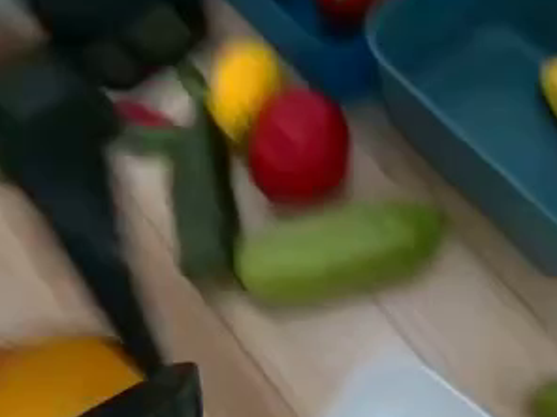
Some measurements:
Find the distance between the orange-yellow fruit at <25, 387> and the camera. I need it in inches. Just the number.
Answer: 6.1
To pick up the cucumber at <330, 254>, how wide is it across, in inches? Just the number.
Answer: 1.9
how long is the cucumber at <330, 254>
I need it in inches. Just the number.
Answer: 4.8
